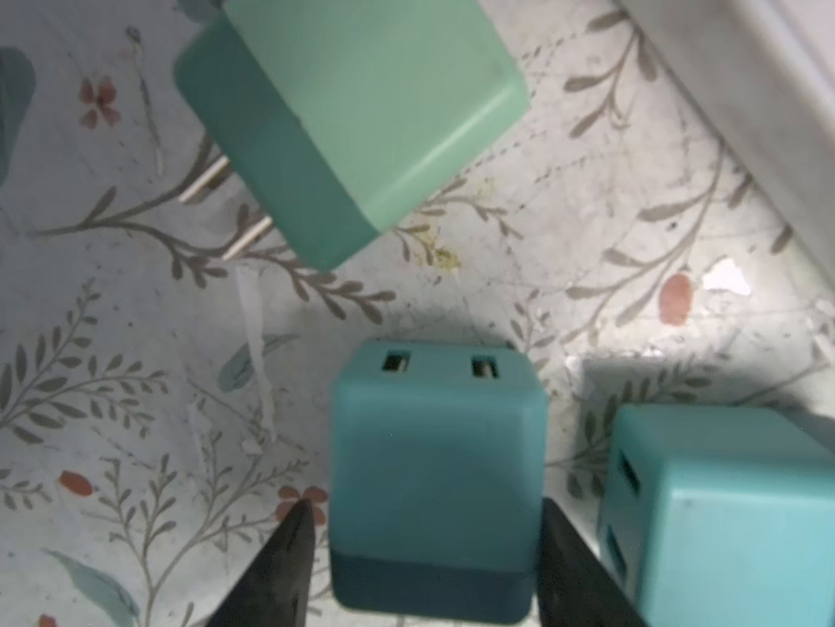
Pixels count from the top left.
Held up as a printed transparency and seen from its reverse side, which side of the long white power strip at (799, 98) would the mint-green plug at (352, 98) be on, right or left? Format: JSON -> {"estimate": "right"}
If the mint-green plug at (352, 98) were pulled directly toward the long white power strip at (799, 98), would it move to the right or left in the image? Format: JSON -> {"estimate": "right"}
